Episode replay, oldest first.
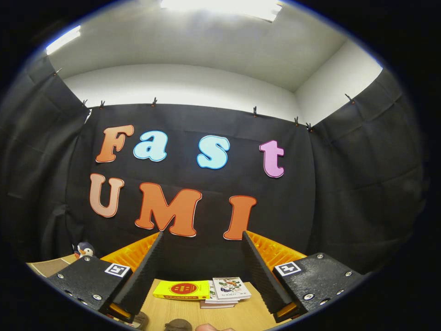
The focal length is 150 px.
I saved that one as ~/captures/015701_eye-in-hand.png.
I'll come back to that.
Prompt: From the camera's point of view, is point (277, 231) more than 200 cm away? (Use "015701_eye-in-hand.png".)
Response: no

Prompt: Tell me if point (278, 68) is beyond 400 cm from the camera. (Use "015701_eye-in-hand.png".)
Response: no

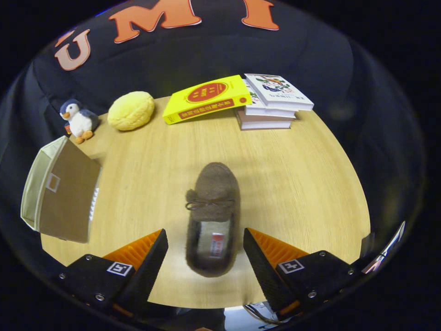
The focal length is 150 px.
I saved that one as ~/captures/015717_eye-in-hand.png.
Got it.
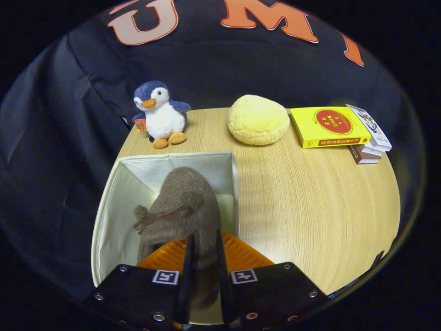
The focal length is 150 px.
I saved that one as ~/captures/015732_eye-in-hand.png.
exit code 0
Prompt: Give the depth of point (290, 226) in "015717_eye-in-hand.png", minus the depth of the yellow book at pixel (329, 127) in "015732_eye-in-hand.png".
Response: -11.5 cm

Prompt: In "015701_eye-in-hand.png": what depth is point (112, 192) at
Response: 77.3 cm

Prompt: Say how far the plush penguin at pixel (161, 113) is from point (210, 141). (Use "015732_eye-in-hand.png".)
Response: 16.9 cm

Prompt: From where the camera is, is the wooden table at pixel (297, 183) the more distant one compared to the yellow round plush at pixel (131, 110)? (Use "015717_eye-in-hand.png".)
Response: no

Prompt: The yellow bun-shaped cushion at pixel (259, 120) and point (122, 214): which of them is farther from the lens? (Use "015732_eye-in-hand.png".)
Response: the yellow bun-shaped cushion at pixel (259, 120)

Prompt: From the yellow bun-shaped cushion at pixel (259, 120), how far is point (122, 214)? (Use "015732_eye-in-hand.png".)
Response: 35.1 cm

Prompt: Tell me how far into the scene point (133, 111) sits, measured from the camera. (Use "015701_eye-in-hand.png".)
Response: 104.0 cm

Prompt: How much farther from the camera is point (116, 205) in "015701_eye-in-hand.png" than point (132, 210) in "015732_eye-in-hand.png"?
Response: 53.6 cm

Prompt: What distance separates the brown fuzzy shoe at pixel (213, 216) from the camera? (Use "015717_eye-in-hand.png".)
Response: 20.1 cm

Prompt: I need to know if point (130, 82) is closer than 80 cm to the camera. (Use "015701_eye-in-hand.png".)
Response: no

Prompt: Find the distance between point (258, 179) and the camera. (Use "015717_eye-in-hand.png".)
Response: 31.8 cm

